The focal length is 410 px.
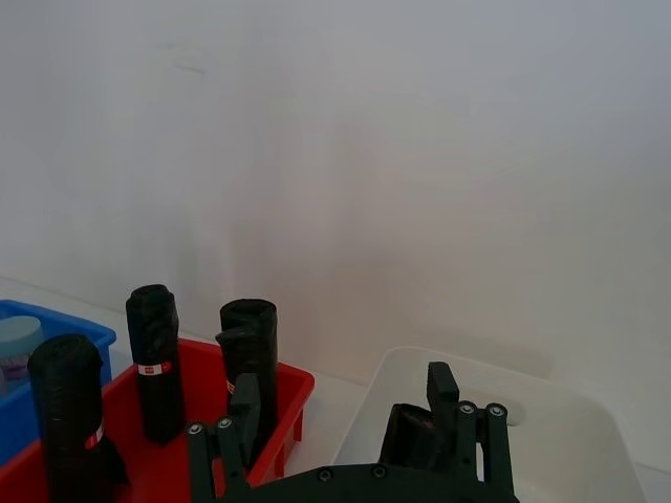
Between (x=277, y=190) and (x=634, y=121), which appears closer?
(x=634, y=121)

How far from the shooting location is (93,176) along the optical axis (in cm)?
54.4

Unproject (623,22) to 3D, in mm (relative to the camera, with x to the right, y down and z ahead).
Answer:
(217, -172, 307)

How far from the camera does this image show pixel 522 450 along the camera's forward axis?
386 mm

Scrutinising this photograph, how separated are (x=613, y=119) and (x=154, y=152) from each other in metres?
0.476

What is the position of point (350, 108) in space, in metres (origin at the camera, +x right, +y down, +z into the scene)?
(0.016, -0.140, 0.403)

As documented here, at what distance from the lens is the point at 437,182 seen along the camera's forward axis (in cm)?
40.1

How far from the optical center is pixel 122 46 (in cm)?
46.2

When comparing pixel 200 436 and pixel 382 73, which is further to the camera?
pixel 382 73

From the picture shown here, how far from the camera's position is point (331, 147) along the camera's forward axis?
16.70 inches

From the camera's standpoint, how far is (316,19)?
1.255 ft

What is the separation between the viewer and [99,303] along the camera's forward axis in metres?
0.628

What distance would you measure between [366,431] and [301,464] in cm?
10.2

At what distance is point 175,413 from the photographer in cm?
40.6

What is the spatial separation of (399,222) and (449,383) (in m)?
0.291

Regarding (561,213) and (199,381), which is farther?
(199,381)

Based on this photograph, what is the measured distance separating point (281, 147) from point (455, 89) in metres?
0.185

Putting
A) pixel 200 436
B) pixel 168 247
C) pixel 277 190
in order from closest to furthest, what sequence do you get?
pixel 200 436, pixel 277 190, pixel 168 247

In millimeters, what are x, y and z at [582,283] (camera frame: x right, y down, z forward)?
(236, 30, 389)

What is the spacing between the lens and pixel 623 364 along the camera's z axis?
403 mm

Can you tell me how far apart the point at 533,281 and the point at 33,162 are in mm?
655

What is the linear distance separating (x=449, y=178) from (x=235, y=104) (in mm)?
239

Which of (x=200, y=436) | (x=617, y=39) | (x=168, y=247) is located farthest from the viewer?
(x=168, y=247)
